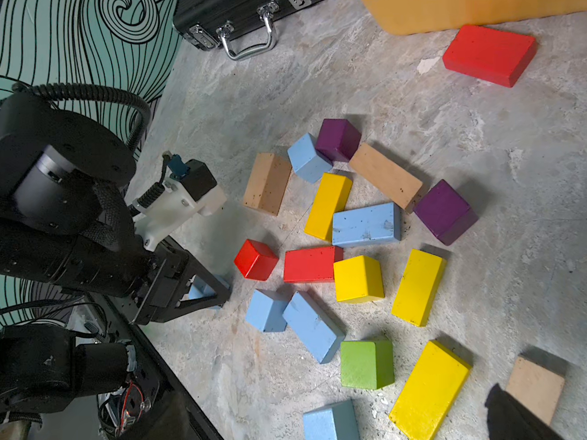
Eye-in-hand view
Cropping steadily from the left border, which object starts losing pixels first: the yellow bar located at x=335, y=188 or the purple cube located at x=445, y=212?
the yellow bar
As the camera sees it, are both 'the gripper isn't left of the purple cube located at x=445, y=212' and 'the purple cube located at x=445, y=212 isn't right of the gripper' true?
no
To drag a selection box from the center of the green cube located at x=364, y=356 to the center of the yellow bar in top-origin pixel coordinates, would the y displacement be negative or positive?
negative
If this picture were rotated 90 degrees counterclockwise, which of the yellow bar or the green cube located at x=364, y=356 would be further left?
the yellow bar
